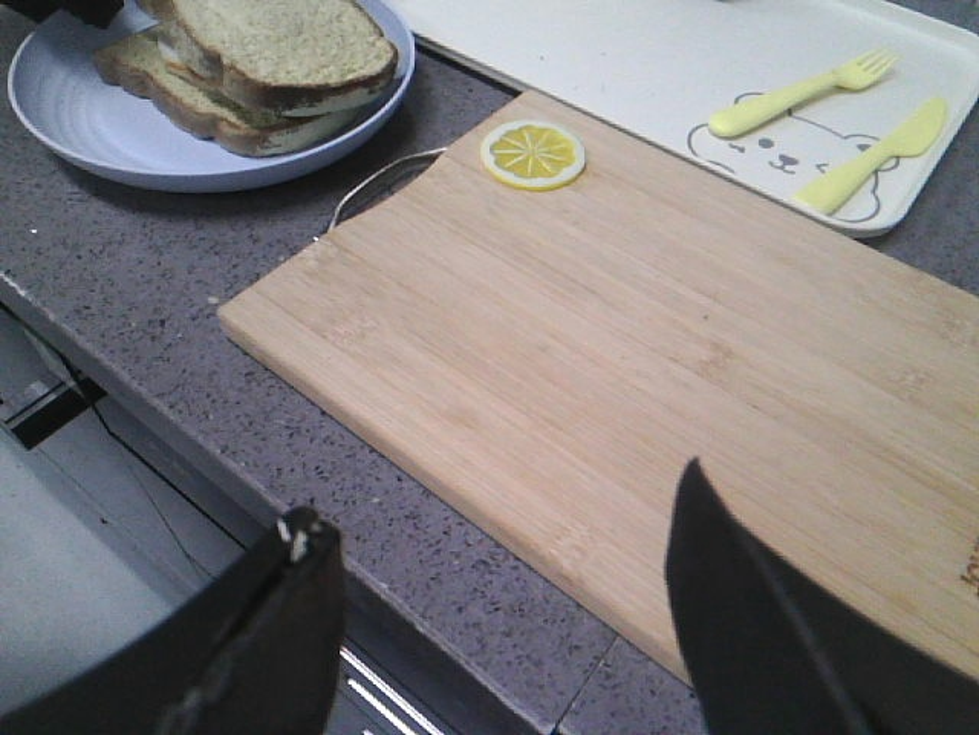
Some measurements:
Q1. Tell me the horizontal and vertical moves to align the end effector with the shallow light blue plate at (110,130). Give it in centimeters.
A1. 21.9 cm left, 3.6 cm up

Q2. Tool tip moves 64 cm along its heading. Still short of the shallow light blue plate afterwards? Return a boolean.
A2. False

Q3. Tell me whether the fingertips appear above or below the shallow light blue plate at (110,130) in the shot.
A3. Below

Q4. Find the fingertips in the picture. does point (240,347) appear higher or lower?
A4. Higher

